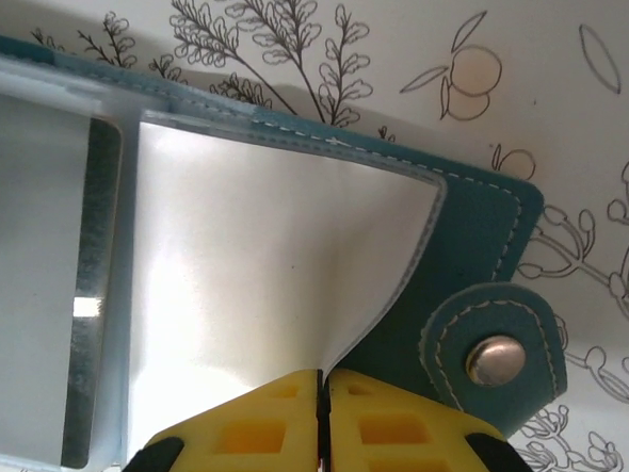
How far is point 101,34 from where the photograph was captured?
0.09 metres

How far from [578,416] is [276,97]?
9.9 cm

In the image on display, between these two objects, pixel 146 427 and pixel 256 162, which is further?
pixel 146 427

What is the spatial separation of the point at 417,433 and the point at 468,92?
0.06 meters

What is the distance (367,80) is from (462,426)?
0.208 feet

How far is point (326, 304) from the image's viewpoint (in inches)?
3.26

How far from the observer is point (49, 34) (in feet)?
0.28

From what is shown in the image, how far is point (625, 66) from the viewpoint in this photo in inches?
2.90

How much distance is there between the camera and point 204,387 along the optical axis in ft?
0.30

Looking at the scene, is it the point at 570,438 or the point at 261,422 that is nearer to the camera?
the point at 261,422

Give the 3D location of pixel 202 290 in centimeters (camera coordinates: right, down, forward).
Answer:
(-2.3, 1.1, 8.6)

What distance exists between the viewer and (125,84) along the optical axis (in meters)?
0.08

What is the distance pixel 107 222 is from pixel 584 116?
9.4 cm

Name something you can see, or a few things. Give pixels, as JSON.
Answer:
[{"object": "clear sleeve", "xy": [273, 263]}]

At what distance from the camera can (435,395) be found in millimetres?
87

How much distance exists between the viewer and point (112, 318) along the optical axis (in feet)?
0.29

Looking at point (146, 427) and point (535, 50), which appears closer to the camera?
point (535, 50)

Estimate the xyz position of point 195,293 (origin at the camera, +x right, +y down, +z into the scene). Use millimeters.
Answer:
(-24, 12, 86)
